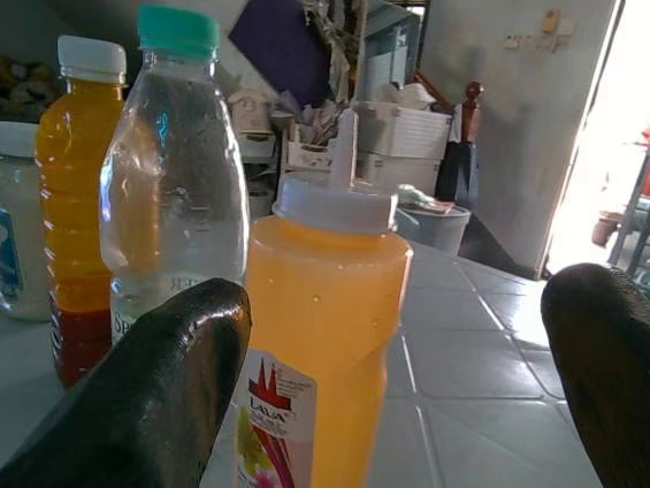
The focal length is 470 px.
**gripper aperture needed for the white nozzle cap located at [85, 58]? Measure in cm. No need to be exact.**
2 centimetres

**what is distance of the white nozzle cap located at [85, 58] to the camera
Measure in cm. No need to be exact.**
23 centimetres

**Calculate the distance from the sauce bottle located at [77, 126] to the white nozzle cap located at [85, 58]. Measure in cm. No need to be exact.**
3 centimetres

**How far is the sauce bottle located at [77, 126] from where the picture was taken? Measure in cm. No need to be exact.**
24 centimetres

